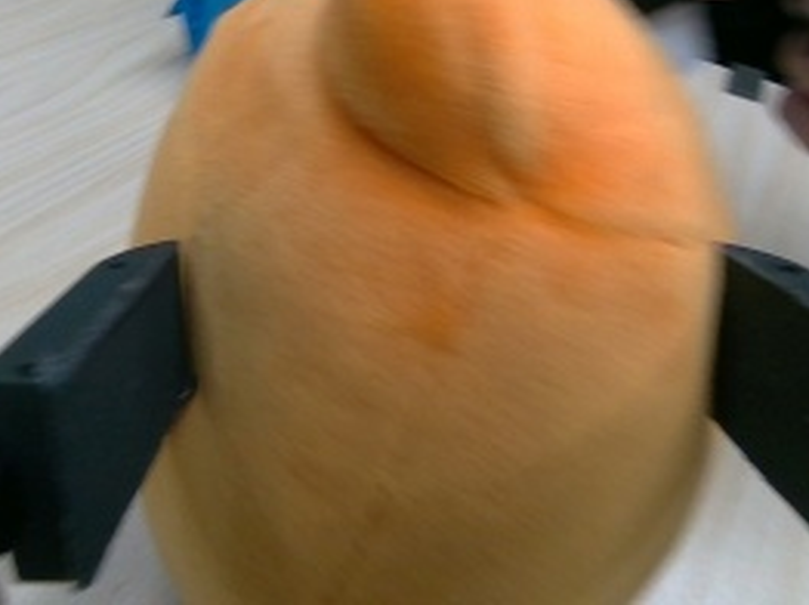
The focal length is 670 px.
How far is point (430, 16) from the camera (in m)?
0.076
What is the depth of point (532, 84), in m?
0.077
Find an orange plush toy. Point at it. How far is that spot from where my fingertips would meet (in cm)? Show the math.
Where the fingertips would meet: at (436, 279), depth: about 11.4 cm
Orange plush toy: at (436, 297), depth: about 7.6 cm
Ahead = object depth - fingertip depth = 7.6 - 11.4 = -3.8 cm
Right of the fingertips: about -0.3 cm
Down from the fingertips: about 0.0 cm
Distance = sqrt(ahead^2 + right^2 + down^2) = sqrt((-3.8)^2 + (-0.3)^2 + 0.0^2) = 3.8 cm
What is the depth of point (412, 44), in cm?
7.6
